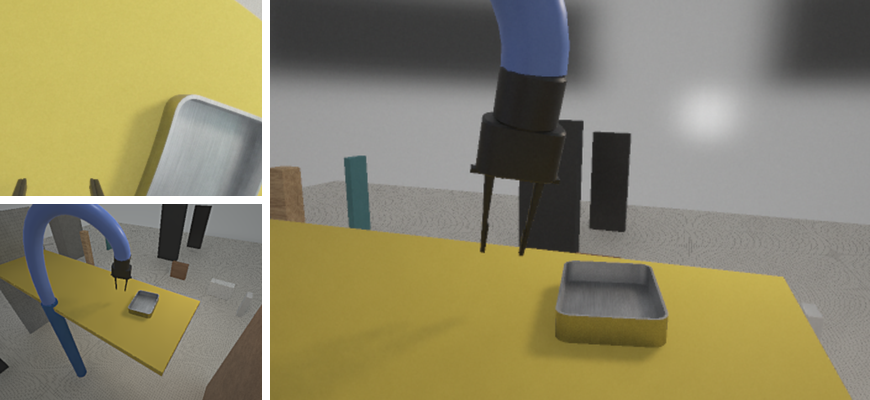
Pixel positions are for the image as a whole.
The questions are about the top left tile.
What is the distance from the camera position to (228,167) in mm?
248

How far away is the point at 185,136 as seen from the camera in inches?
9.36

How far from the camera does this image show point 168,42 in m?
0.236

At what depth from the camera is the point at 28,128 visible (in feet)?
0.702

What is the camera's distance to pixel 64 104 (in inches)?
8.65

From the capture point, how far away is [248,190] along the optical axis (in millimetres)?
236

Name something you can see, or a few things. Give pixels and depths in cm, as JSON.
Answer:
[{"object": "tray", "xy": [196, 186], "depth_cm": 24.2}]

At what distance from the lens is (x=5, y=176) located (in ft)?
0.691
